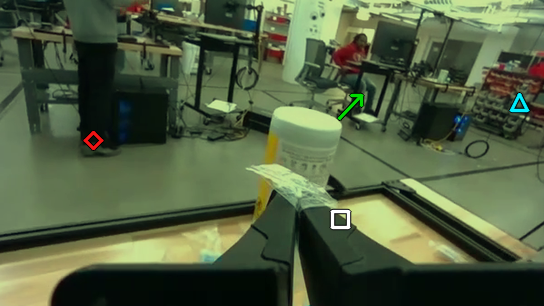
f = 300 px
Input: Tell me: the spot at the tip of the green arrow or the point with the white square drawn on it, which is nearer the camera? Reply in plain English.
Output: the point with the white square drawn on it
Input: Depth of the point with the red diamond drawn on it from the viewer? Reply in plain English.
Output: About 2.30 m.
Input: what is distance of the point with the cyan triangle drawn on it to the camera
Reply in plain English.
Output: Estimated at 4.68 m.
